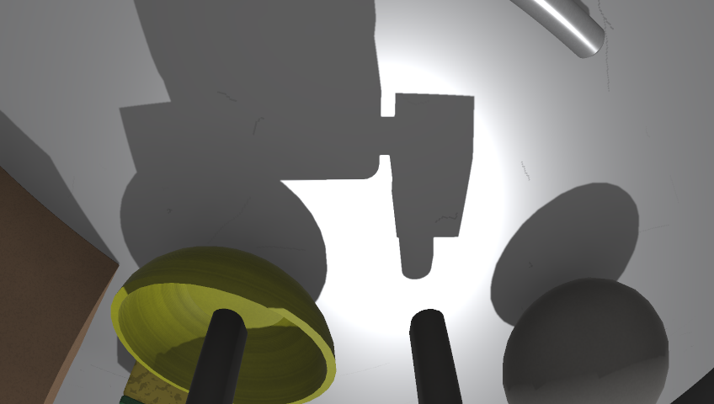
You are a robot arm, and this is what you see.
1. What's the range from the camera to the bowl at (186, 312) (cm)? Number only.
13.6
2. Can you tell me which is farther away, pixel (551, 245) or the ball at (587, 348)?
pixel (551, 245)
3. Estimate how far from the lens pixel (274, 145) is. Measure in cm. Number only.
10.4
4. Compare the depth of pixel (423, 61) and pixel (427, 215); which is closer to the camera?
pixel (423, 61)
